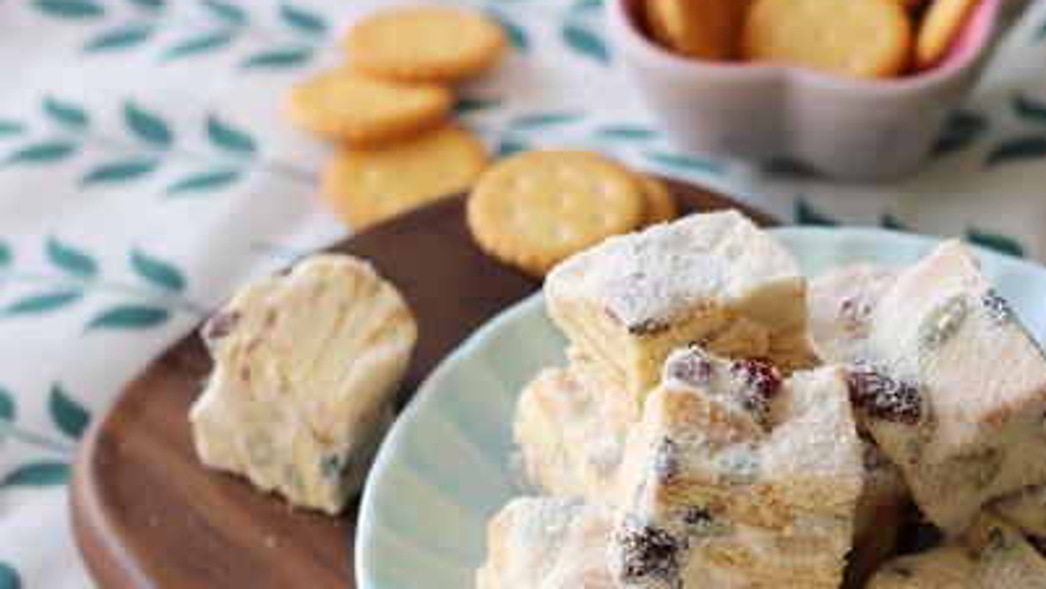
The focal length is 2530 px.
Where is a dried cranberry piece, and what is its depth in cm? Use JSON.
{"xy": [882, 394], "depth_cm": 45.2}
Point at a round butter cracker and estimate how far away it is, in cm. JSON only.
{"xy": [551, 207], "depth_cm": 58.9}
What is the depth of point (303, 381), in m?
0.518
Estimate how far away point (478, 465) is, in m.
0.512
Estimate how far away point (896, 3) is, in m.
0.612
